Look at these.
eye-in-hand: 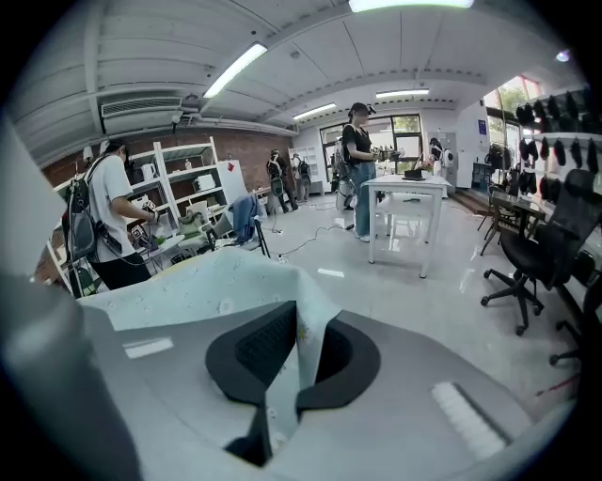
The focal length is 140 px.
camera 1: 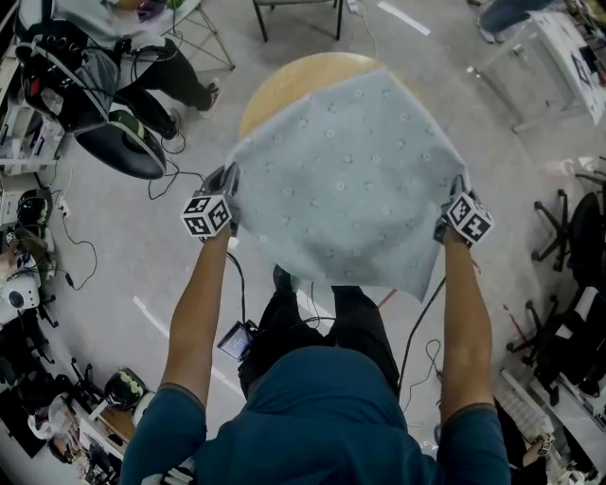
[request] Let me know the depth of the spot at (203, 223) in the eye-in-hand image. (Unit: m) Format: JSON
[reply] {"estimate_m": 1.86}
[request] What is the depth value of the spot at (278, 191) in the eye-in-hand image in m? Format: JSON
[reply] {"estimate_m": 3.39}
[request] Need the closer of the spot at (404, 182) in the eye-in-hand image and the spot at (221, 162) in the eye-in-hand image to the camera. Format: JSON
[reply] {"estimate": "spot at (404, 182) in the eye-in-hand image"}
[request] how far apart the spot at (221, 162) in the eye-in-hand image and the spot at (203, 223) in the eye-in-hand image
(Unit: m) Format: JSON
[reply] {"estimate_m": 1.29}
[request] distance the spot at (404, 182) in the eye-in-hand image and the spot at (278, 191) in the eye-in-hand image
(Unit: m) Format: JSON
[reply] {"estimate_m": 2.95}
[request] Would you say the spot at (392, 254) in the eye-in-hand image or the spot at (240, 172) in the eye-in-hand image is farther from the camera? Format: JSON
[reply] {"estimate": "spot at (240, 172) in the eye-in-hand image"}
